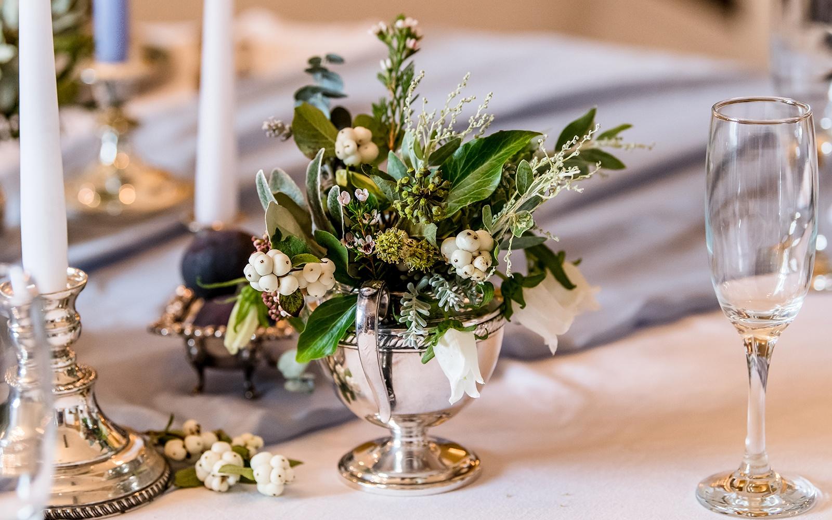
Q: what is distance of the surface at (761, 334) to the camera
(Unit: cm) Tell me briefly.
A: About 78.0 centimetres.
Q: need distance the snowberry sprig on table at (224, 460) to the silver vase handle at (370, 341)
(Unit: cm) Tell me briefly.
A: About 11.6 centimetres.
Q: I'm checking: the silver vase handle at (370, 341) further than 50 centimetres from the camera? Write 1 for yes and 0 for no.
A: 1
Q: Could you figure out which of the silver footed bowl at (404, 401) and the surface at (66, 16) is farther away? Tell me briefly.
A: My answer is the surface at (66, 16).
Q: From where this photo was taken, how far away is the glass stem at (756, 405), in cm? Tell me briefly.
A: The glass stem at (756, 405) sits about 78.7 centimetres away.
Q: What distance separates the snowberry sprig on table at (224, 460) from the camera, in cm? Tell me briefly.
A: The snowberry sprig on table at (224, 460) sits about 81.7 centimetres away.
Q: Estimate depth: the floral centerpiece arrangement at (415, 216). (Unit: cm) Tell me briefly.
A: It's about 74.3 centimetres away.
